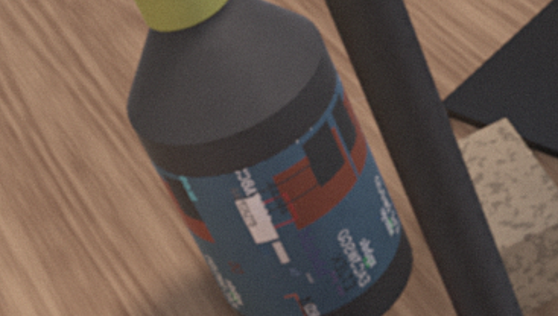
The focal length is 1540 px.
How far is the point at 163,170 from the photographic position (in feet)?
1.640

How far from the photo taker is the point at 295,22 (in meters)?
0.497

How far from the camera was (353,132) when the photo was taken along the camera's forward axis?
509mm

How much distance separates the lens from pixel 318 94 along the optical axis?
19.21 inches

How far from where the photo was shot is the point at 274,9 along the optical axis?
0.495 metres

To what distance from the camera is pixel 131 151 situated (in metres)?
0.667

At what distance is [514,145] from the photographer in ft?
1.733

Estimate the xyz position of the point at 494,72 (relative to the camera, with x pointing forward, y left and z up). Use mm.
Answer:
(609, -86, 34)

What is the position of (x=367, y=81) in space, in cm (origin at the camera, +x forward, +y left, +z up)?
(34.4, -2.0, 1.7)

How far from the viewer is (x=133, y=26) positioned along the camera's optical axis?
74.6 centimetres
